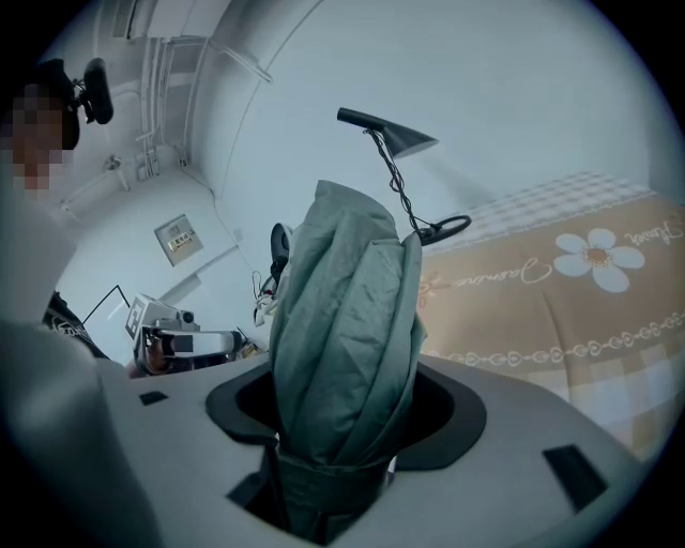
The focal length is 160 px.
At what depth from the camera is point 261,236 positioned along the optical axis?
163.3cm

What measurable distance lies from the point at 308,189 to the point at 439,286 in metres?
1.01

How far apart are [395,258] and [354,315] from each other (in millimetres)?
38

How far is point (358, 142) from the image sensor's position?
684 millimetres

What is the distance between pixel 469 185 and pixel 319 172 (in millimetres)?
810

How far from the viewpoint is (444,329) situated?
8.44 inches

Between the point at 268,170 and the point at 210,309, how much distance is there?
5.851ft

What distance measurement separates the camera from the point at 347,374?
6.6cm

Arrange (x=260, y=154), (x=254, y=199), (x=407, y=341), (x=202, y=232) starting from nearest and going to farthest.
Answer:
(x=407, y=341) → (x=260, y=154) → (x=254, y=199) → (x=202, y=232)

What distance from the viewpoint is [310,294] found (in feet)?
0.24

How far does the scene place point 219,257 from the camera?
1838mm

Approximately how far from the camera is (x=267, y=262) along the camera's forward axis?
6.074 ft

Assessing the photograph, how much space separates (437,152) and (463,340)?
2.426 ft

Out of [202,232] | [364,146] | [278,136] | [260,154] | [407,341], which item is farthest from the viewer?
[202,232]

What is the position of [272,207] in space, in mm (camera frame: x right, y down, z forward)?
(-604, -578, 1302)

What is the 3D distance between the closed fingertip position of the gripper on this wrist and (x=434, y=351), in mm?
174

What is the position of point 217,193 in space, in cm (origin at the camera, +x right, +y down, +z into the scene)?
(-162.2, -104.8, 169.5)

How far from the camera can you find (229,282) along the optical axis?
6.214 feet

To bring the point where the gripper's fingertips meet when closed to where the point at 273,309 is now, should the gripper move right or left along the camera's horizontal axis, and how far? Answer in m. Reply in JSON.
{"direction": "left", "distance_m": 0.431}

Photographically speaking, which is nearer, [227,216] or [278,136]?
[278,136]

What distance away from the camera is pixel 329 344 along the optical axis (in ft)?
0.23

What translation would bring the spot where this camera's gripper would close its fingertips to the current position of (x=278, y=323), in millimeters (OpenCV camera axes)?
(-23, -28, -33)

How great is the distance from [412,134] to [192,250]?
2428 mm

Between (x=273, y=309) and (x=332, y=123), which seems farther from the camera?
(x=273, y=309)

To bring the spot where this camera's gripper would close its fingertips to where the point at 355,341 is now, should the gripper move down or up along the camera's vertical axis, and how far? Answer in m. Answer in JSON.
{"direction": "up", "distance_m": 0.022}

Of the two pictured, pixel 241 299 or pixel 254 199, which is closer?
pixel 254 199

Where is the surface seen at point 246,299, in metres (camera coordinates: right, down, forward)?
(-1.288, 0.360, 2.008)
